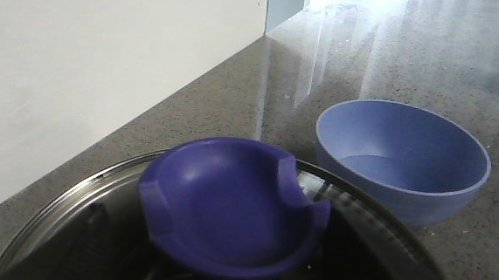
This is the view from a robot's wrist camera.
> How far in the gripper's pointing direction does the light blue bowl at [403, 153] lie beyond the fingertips?
0.308 m.
> Do we move right or left to line up with the light blue bowl at [403, 153]?
Right.
